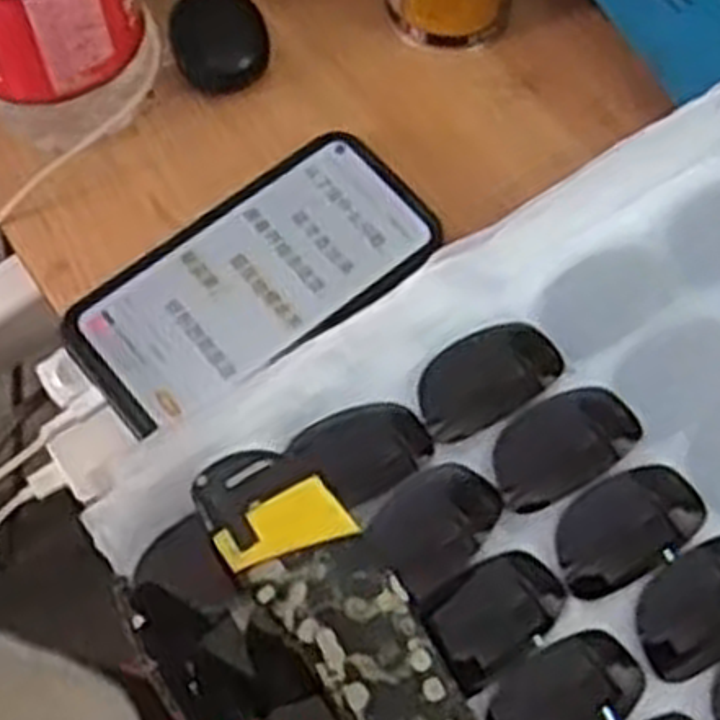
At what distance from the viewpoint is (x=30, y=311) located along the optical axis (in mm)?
621

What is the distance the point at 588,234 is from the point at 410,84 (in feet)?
0.65

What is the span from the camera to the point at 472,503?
1.493 ft

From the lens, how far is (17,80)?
1.772 ft

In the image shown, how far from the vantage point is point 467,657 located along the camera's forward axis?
1.419ft

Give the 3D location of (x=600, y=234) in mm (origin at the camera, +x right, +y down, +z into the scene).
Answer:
(90, -47, 469)

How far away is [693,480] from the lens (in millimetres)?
438

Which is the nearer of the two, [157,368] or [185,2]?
[157,368]

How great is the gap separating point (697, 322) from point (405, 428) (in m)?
0.12

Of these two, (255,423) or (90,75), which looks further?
(90,75)

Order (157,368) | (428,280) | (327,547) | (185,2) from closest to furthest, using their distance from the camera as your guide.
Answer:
1. (327,547)
2. (428,280)
3. (157,368)
4. (185,2)

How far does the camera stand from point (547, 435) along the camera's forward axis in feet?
1.52

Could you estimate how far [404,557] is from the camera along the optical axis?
438mm

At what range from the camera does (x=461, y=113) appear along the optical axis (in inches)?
24.80

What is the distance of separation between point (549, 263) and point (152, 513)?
0.17 metres

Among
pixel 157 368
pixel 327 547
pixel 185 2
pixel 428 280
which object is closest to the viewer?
pixel 327 547

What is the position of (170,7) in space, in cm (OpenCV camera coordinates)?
(-9.5, -17.7, 62.5)

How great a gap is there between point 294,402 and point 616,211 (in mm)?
144

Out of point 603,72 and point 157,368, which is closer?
point 157,368

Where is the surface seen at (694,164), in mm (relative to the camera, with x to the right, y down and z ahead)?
(131, -76, 485)

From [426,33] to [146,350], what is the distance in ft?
0.71

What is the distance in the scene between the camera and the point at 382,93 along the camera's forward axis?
633 millimetres

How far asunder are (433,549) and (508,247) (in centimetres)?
11.1
